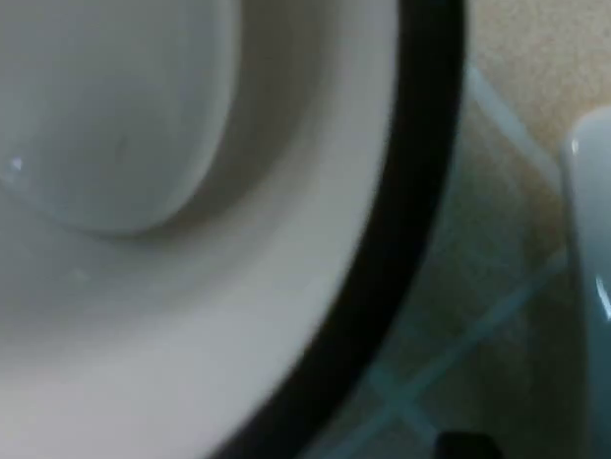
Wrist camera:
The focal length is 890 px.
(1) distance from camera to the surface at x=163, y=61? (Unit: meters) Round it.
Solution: Depth: 0.12 m.
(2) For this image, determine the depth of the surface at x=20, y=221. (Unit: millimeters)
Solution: About 123 mm from the camera.
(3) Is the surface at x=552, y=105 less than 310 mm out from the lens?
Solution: yes
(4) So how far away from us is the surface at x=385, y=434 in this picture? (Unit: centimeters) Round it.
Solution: Looks like 14 cm.
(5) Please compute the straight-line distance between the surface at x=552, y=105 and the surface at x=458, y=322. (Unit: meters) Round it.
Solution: Close to 0.04 m.
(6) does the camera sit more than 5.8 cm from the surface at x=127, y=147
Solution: yes
